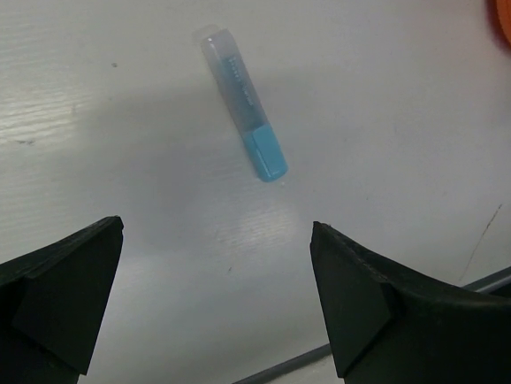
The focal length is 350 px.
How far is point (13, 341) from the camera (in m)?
0.08
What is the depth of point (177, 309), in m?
0.28
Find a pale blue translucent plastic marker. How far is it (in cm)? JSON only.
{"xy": [221, 50], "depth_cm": 25.1}
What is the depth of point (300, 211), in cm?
29.9
